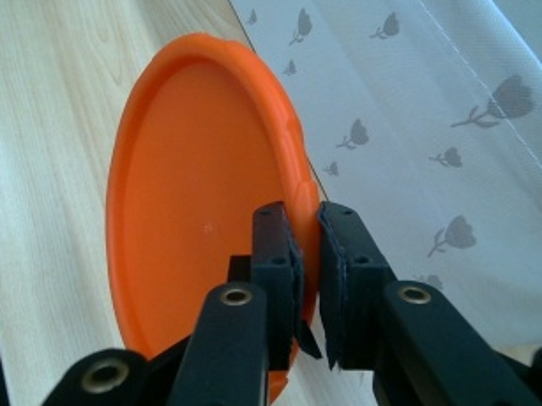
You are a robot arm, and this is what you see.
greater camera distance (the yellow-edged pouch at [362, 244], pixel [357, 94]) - Not in frame
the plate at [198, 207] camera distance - 18.9 cm
